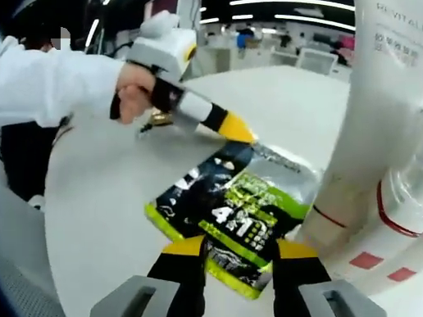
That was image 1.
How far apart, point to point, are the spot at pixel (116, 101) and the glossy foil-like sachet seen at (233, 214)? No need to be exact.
173 millimeters
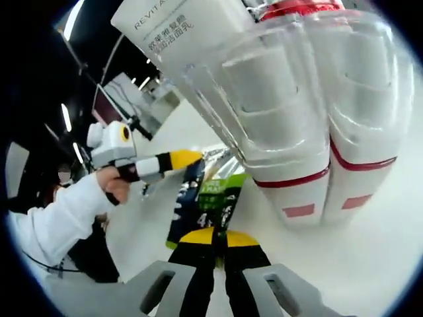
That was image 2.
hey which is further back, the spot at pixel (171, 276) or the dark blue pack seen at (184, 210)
The dark blue pack seen at (184, 210)
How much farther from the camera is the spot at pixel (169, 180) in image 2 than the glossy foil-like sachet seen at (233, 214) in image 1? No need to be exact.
108 millimeters
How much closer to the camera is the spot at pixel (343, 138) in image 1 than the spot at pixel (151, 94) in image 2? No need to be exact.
3252 millimeters
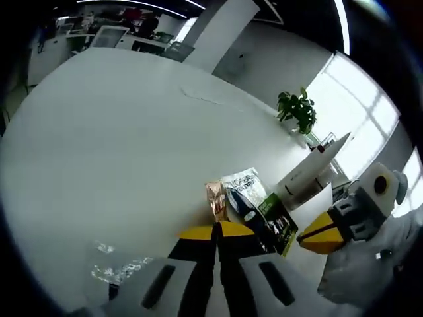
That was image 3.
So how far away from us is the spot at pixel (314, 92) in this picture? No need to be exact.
1784 millimeters
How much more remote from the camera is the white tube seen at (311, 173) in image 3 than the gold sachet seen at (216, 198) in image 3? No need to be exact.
57 millimeters
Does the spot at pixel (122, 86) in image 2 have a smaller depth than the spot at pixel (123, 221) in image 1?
No
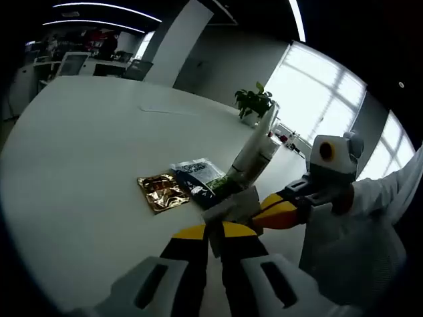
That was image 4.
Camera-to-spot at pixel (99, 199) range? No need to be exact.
129 millimeters
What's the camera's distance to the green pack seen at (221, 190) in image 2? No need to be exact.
156 millimeters
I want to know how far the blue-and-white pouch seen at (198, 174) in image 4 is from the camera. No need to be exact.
260 millimeters
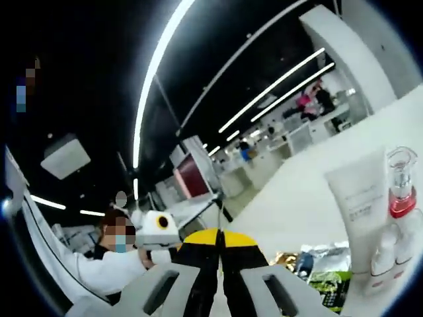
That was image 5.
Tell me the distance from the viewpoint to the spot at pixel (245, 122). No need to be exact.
4613 millimeters
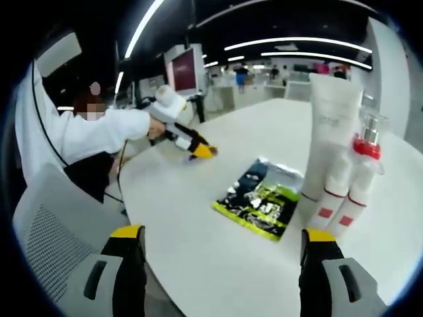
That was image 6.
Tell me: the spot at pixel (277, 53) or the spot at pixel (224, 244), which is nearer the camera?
The spot at pixel (224, 244)
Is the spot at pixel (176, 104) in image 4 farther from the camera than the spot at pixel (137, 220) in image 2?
Yes
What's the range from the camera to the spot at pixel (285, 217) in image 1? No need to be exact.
129 millimeters
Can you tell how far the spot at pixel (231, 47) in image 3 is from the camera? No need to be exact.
2668 millimeters
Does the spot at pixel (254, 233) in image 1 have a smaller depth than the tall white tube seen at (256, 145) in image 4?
Yes
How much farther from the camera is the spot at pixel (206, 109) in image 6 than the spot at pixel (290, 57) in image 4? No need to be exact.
1713 millimeters
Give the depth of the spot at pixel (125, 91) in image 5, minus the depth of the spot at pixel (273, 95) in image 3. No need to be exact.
-624 millimeters
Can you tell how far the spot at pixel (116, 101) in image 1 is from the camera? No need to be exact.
171 millimeters
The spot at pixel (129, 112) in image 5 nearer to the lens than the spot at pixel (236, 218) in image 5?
No
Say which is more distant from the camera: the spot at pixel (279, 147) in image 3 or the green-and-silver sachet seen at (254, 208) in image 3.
The spot at pixel (279, 147) in image 3
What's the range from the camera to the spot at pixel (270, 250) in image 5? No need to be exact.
279 millimeters
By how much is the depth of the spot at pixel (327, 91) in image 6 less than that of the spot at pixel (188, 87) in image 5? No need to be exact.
2509 millimeters
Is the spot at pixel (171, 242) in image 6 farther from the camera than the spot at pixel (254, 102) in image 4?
No
